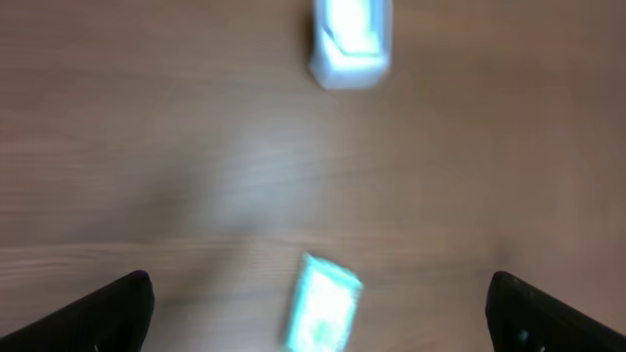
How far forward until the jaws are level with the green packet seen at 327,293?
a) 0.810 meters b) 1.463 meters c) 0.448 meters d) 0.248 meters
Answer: d) 0.248 meters
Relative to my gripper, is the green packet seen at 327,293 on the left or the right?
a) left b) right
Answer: b) right
